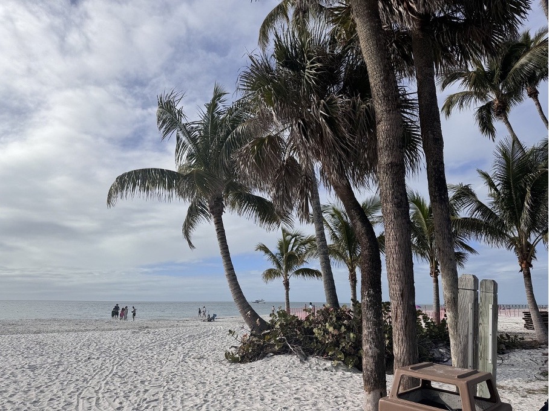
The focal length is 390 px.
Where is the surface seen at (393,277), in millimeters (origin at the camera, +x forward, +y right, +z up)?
(5064, 1557, -936)

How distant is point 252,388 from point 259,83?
5909 millimetres

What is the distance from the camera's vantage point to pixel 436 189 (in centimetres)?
607

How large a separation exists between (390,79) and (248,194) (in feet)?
35.3

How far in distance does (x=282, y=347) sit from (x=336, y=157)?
6.21 m

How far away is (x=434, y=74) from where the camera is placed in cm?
704

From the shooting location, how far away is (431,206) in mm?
6229

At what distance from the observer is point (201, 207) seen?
54.6 feet

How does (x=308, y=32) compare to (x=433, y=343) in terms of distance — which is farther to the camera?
(x=433, y=343)

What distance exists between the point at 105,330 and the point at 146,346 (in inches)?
386

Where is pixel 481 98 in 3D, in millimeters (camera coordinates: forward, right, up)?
(16757, 8946, 4620)

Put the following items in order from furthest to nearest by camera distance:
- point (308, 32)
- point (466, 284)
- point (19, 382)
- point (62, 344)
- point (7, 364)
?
point (62, 344) → point (7, 364) → point (19, 382) → point (308, 32) → point (466, 284)

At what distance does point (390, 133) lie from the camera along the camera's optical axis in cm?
538

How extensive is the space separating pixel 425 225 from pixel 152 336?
13.2m

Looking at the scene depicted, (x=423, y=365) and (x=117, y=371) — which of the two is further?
(x=117, y=371)

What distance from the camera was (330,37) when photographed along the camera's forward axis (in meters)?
7.78

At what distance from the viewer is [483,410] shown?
3.22 metres

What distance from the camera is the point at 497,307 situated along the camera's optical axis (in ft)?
14.8

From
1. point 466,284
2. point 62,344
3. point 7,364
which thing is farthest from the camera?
point 62,344

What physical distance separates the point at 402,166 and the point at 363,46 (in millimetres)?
1922

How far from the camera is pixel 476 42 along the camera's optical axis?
6.93 metres

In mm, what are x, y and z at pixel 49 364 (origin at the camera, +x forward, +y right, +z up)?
(10683, -6194, -4380)

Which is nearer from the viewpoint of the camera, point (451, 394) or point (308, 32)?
point (451, 394)
